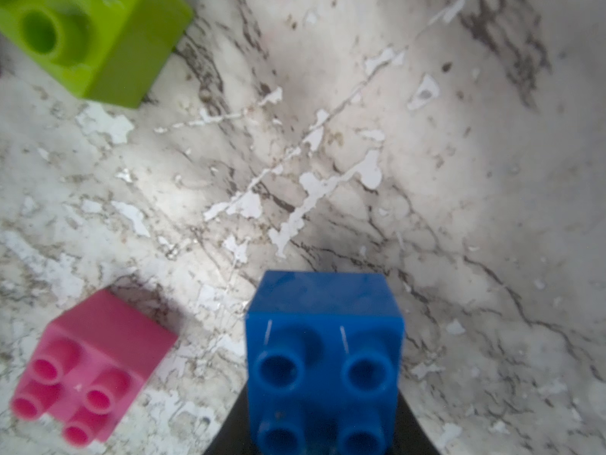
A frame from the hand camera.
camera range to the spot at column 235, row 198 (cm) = 8.4
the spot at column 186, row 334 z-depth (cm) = 9.8
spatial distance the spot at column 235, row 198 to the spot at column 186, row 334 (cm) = 5.3
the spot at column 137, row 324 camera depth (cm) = 9.2
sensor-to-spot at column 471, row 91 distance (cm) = 7.2
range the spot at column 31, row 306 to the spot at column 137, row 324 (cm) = 4.3
